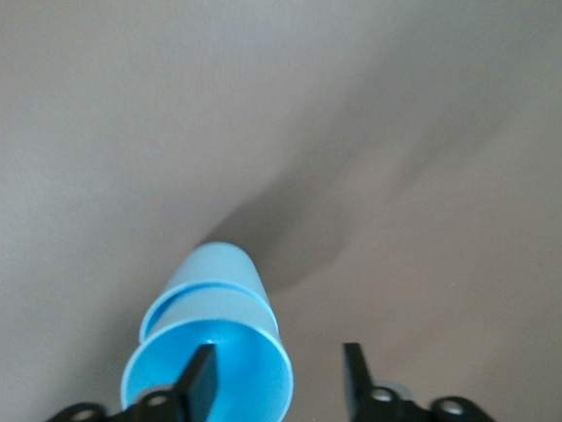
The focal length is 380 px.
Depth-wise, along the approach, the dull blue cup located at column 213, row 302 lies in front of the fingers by 0.018 metres.
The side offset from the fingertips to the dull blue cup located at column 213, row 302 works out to 0.033 metres to the left.
